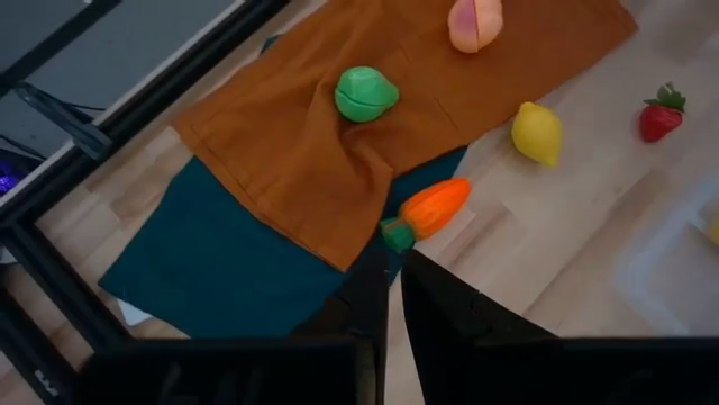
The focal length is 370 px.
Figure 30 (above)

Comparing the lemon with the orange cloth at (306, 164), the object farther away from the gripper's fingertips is the lemon.
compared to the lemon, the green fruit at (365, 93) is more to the left in this shot.
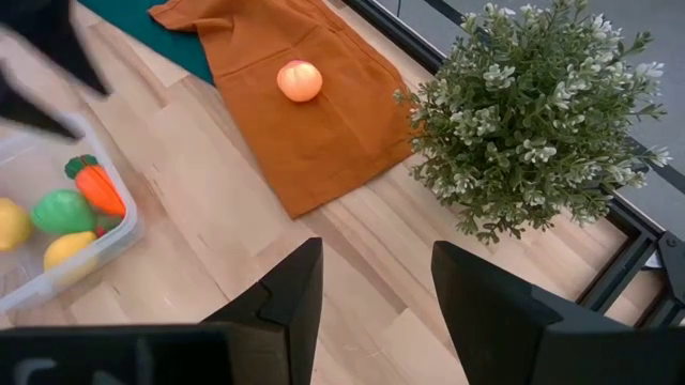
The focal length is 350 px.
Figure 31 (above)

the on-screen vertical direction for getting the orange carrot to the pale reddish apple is up
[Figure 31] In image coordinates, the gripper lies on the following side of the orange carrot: right.
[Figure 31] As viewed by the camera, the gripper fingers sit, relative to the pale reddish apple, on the right.
